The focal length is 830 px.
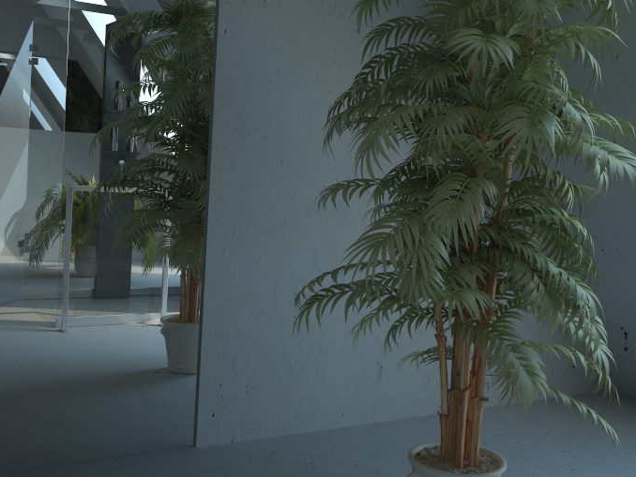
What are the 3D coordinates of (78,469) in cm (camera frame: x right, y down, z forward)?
(-81, 78, 288)

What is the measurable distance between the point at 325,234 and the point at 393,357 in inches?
25.4

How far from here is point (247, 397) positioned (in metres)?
3.23

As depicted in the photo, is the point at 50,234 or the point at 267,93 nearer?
the point at 50,234

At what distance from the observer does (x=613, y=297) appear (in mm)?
3706

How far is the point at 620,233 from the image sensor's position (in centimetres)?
339

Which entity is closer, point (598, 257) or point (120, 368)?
point (120, 368)

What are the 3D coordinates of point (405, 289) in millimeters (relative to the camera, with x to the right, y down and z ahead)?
(209, 120, 1973)

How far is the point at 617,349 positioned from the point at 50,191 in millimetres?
2676

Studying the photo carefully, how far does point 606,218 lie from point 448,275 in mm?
1532

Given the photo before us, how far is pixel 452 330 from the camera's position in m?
2.23

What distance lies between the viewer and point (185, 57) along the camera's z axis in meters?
2.97

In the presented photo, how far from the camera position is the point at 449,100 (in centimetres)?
224

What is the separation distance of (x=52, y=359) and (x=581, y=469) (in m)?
1.95

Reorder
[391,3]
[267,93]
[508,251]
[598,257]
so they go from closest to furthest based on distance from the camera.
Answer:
[508,251], [267,93], [391,3], [598,257]

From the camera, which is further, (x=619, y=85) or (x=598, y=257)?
(x=598, y=257)

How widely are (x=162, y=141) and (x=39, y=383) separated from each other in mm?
922

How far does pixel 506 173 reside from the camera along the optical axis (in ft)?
7.52

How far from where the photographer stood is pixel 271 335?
3.25 m

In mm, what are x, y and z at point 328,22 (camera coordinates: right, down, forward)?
(42, -843, 3225)

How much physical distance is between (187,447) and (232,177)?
1017 millimetres

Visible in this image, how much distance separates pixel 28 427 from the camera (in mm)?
2852

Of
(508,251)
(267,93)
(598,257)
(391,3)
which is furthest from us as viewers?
(598,257)
